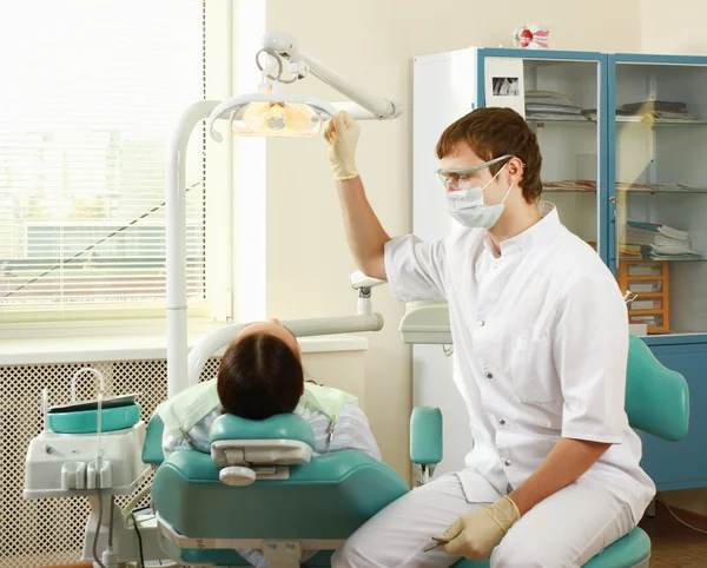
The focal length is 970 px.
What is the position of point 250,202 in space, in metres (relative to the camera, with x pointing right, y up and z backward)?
(-0.37, 0.30, -3.49)

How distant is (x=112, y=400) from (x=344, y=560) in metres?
0.68

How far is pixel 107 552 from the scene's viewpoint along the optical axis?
219 cm

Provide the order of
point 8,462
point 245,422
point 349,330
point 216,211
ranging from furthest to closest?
point 216,211, point 8,462, point 349,330, point 245,422

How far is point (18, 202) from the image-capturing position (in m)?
3.44

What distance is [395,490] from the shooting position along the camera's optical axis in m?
1.78

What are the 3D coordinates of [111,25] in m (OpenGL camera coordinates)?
(-0.88, 0.94, -3.49)

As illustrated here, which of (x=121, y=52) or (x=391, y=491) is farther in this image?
(x=121, y=52)

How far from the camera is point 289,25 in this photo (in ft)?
10.9

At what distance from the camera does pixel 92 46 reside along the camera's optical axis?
3.47 meters

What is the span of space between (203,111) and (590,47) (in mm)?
2135

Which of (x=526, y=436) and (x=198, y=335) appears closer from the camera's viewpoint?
(x=526, y=436)

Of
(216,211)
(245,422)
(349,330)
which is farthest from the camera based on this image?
(216,211)

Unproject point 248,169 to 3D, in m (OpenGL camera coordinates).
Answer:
(-0.38, 0.42, -3.51)

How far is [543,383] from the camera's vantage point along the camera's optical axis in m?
1.86

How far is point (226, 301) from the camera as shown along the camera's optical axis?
364 centimetres

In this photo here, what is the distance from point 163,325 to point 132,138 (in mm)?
698

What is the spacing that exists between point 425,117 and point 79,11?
1298 millimetres

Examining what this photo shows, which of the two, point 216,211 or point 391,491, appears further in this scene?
point 216,211

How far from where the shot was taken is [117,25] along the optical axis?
3.50 meters

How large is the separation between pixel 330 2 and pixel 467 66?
535mm

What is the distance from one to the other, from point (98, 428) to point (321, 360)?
127 cm

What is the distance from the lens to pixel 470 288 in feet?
6.62
